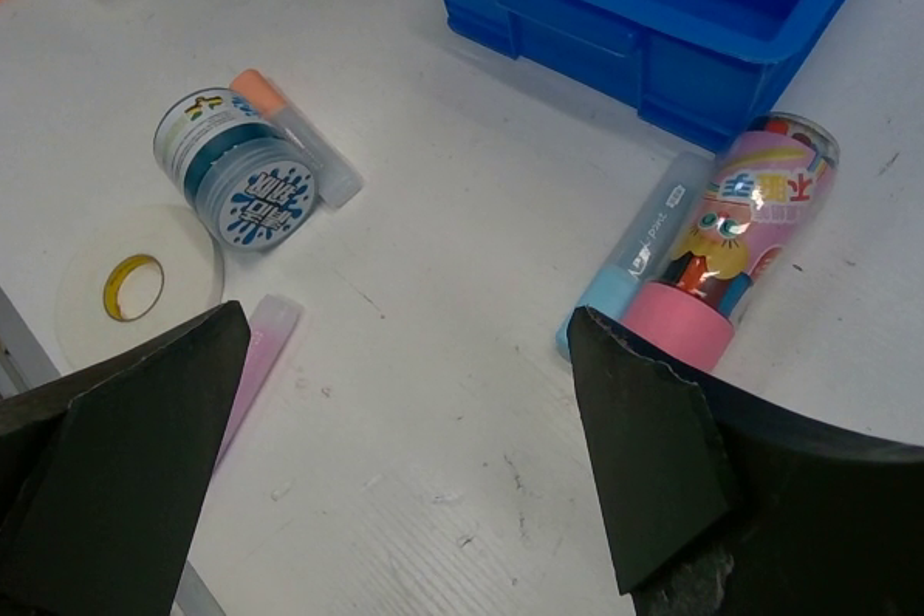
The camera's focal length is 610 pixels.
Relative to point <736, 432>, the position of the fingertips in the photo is higher.
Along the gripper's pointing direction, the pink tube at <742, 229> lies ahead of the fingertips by 8 cm.
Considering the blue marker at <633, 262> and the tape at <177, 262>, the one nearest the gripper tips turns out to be the blue marker.
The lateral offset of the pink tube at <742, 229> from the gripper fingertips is 13 cm to the right.
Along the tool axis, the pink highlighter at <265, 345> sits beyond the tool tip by 9 cm.
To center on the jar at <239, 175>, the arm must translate left.
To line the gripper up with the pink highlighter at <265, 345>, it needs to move 9 cm to the left.
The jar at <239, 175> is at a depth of 30 cm.
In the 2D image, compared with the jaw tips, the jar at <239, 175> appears higher.
